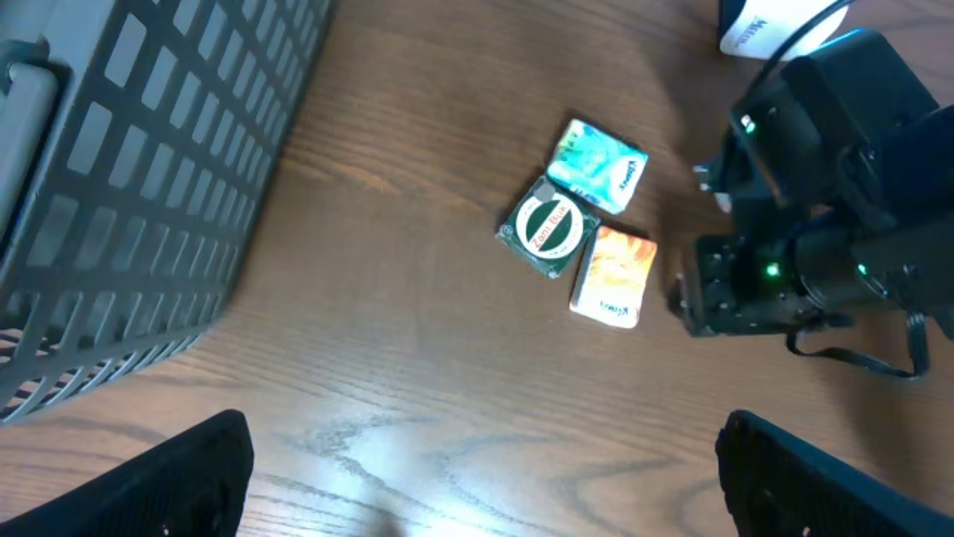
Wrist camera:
Does the green packet @ x=547, y=228 measure under 11 cm across?
yes
Would you say the pale mint soft plastic packet @ x=598, y=166 is narrower than 3.7 cm?
no
How must the green packet @ x=547, y=228 translate in the camera frame (left/right, up/down, forward/back) to arrive where the pale mint soft plastic packet @ x=598, y=166 is?
4.2 cm right / 5.2 cm up / 0.0 cm back
